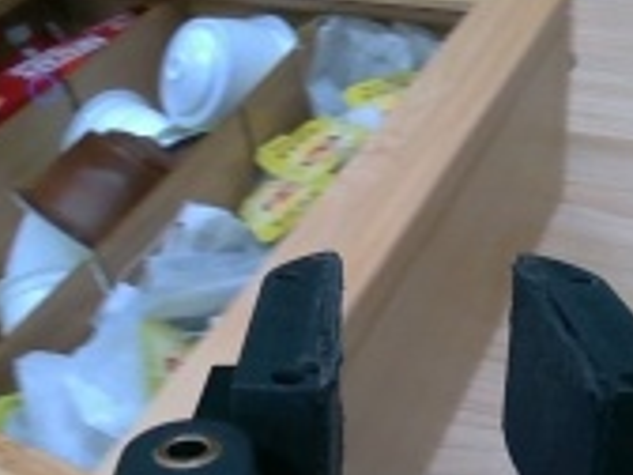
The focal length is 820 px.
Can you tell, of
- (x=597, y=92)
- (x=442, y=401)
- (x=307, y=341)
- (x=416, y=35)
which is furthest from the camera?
(x=597, y=92)

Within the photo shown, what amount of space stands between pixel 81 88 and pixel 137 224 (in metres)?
0.092

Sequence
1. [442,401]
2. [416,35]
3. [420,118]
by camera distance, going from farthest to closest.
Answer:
[416,35], [442,401], [420,118]

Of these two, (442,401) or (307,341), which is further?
(442,401)

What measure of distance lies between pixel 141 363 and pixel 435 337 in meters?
0.077

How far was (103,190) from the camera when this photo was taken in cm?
23.0

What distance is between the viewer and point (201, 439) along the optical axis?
0.072 metres

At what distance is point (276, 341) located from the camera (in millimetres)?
82

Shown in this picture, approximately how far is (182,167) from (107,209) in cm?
2.4

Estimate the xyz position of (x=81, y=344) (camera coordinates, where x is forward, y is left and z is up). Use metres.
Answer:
(0.205, 0.058, -0.027)

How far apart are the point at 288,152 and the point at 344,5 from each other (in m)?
0.061

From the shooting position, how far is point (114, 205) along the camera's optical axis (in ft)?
0.748

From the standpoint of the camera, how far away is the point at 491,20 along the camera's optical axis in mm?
245

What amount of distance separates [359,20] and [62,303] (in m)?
0.143

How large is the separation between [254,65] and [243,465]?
0.224 metres

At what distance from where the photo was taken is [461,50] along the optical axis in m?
0.232

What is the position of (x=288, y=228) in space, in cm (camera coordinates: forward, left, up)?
(23.2, 0.8, 0.2)

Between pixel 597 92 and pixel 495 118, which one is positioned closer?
pixel 495 118

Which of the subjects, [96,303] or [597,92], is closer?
[96,303]

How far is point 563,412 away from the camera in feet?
0.266

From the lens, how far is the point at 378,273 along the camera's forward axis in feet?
0.553

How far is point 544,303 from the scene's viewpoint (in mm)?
89

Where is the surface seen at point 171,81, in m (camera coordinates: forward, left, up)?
(0.286, 0.049, 0.053)
